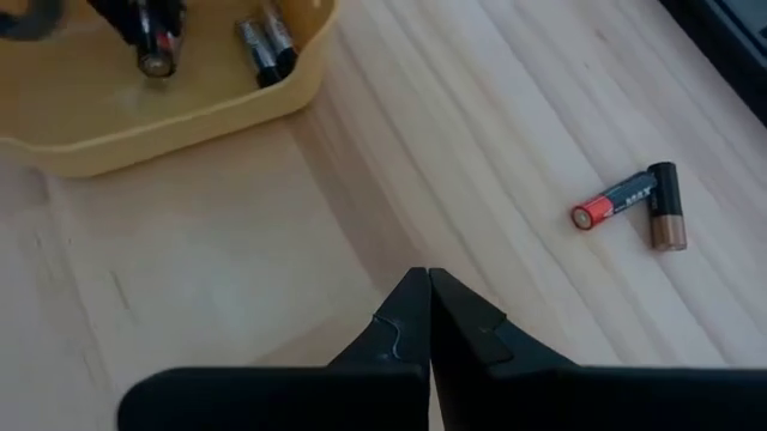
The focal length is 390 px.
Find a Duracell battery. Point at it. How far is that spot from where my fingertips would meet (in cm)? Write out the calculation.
Where the fingertips would meet: pixel (424, 285), depth: about 10.9 cm
Duracell battery: pixel (666, 217), depth: about 20.3 cm
Ahead = object depth - fingertip depth = 20.3 - 10.9 = 9.4 cm
Right of the fingertips: about 13.7 cm
Down from the fingertips: about -2.0 cm
Total distance = sqrt(ahead^2 + right^2 + down^2) = sqrt(9.4^2 + 13.7^2 + (-2.0)^2) = 16.7 cm
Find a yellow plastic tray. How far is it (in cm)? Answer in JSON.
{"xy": [91, 120], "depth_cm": 18.4}
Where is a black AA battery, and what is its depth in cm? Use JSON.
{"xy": [278, 34], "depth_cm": 20.1}
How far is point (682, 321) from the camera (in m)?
0.20
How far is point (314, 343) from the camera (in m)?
0.17
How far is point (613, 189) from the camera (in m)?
0.20
